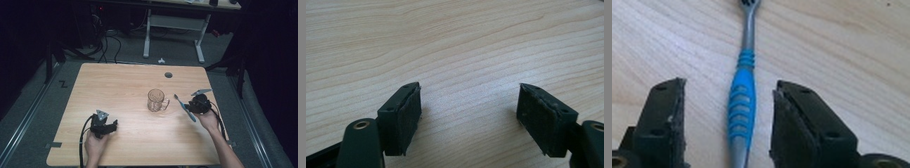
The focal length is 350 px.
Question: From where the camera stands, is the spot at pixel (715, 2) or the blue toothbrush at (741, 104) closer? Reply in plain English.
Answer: The blue toothbrush at (741, 104) is closer to the camera.

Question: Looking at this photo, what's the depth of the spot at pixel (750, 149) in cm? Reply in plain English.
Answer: It's roughly 16.5 cm from the lens.

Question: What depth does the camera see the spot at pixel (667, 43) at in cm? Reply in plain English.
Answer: 17.6 cm from the camera.

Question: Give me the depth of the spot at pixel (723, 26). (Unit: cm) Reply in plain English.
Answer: The spot at pixel (723, 26) sits about 18.7 cm away.

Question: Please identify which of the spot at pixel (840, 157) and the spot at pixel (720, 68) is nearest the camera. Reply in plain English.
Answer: It's the spot at pixel (840, 157).

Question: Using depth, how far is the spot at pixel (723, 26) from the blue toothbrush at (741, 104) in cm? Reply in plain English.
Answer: Somewhere around 5.0 cm.

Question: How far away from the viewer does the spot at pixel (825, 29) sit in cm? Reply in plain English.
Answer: I'd say 19.8 cm.

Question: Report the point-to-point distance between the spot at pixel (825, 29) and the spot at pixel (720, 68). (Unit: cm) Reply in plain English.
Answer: It's about 6.3 cm.

